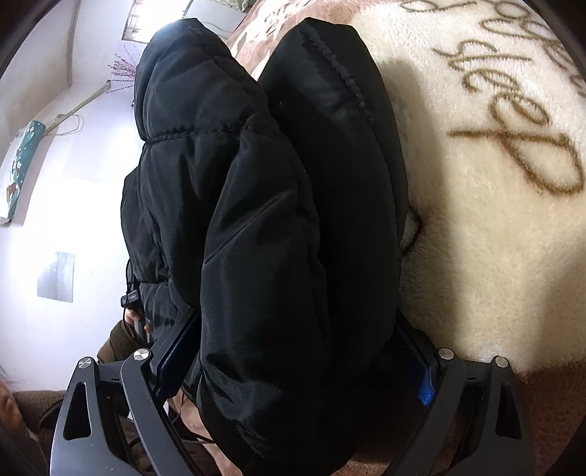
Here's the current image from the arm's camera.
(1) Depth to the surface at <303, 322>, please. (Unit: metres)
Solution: 0.064 m
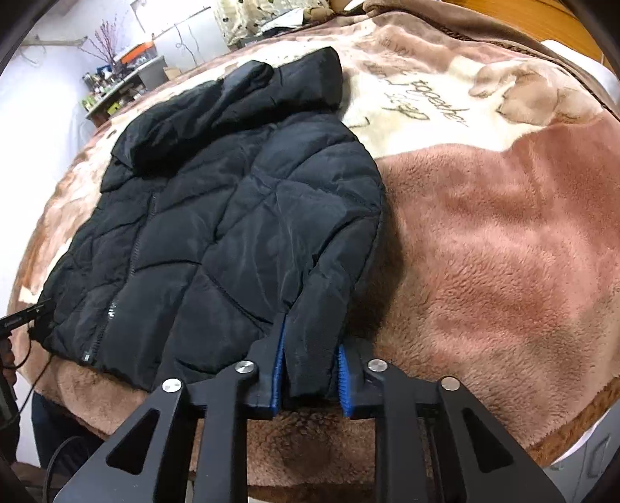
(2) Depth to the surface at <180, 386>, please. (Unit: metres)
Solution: 0.060 m
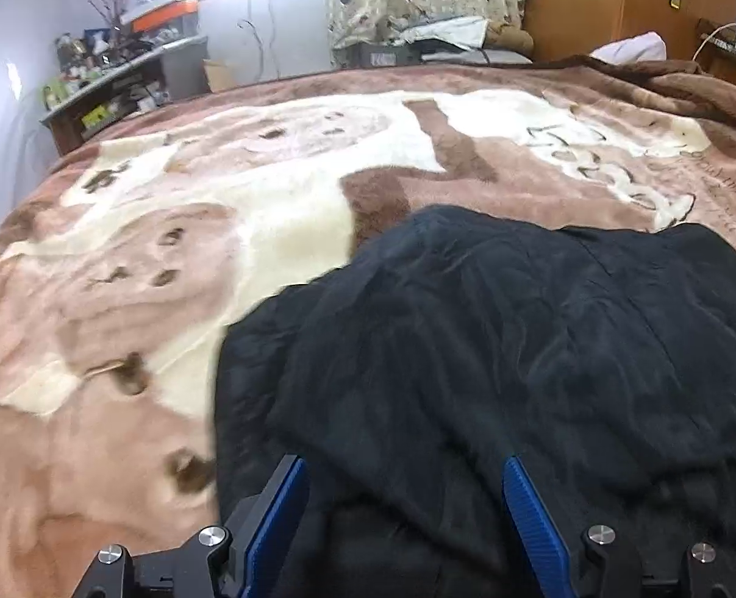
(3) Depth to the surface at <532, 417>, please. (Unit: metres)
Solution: 0.128 m
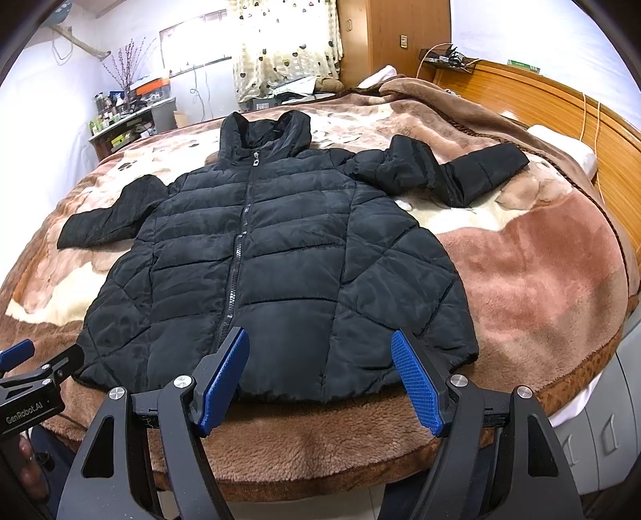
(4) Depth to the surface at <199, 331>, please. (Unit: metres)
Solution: 0.236 m
